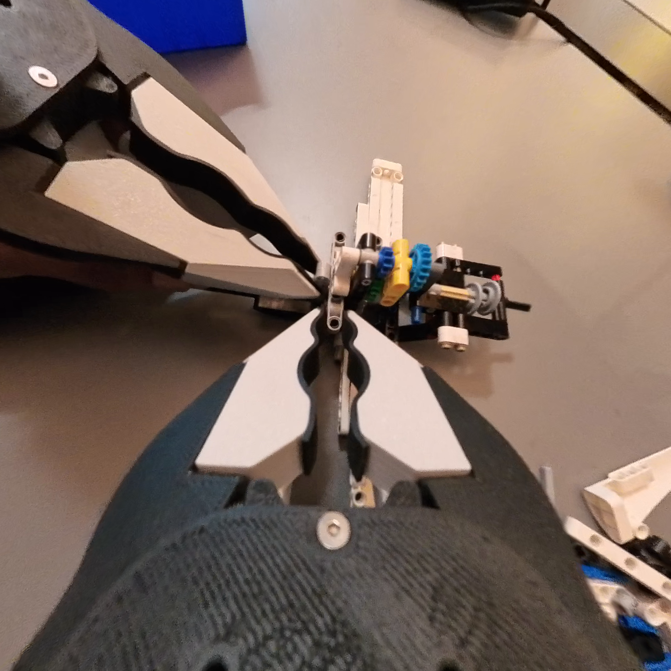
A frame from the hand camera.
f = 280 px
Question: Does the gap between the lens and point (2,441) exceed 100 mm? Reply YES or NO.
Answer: YES.

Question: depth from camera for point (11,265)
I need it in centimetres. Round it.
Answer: 11 cm, roughly.

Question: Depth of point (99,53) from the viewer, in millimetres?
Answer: Maybe 98 mm.

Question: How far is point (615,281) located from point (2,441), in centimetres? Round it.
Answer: 39 cm

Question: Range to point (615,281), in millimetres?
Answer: I'd say 198 mm.

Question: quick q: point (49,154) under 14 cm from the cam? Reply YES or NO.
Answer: YES.

